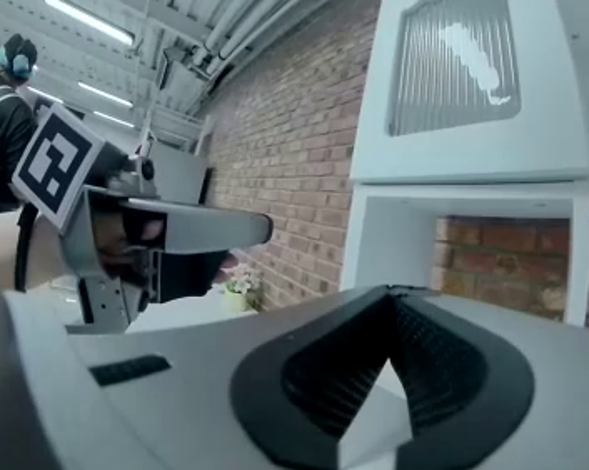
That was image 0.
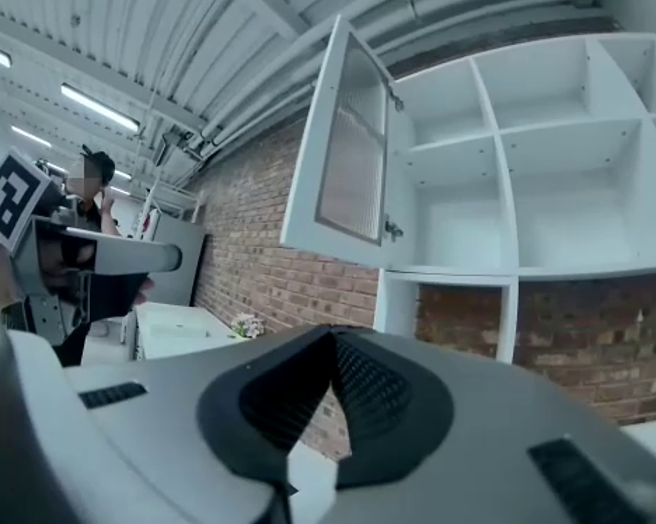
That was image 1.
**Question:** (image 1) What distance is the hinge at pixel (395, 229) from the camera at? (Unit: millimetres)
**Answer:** 532 millimetres

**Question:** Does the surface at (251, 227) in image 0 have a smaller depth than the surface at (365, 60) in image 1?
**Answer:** yes

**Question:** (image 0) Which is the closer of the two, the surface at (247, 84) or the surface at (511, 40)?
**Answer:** the surface at (511, 40)

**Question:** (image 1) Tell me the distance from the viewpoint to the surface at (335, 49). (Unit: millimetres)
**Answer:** 331 millimetres

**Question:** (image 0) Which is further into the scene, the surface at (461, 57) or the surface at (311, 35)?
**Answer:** the surface at (311, 35)

